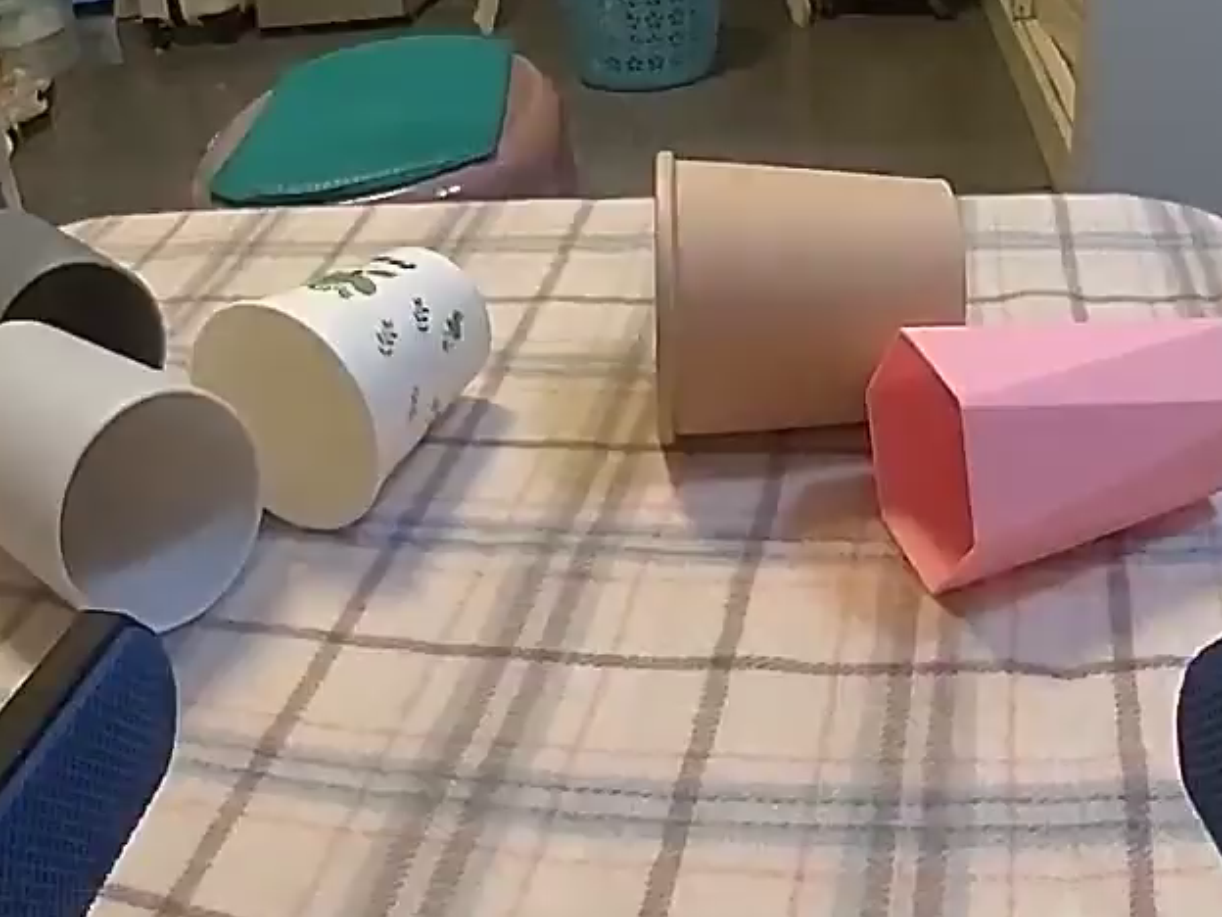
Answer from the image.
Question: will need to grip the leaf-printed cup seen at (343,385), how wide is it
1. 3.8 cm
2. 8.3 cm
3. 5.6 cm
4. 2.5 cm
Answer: 3

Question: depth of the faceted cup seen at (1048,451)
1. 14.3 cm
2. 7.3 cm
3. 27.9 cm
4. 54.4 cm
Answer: 3

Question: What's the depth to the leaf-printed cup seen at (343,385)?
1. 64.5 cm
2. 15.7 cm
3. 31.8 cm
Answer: 3

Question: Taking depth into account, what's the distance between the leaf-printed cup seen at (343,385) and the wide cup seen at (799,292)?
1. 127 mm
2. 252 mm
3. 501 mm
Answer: 1

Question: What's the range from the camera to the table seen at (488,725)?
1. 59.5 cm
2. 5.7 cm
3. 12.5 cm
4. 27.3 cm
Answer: 4

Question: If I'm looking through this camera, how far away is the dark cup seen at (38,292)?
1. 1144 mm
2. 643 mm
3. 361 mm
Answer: 3

